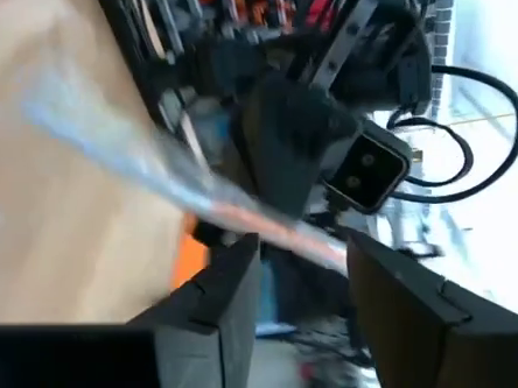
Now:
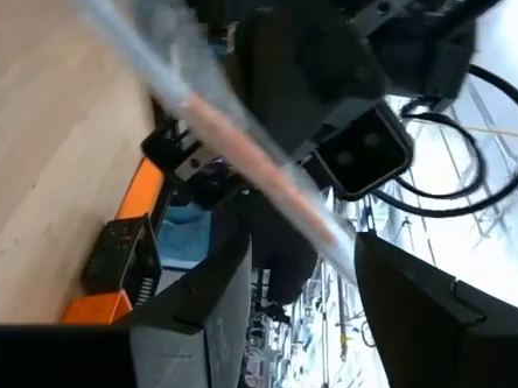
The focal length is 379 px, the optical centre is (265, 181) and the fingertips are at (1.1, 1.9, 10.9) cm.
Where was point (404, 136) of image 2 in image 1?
[395, 146]
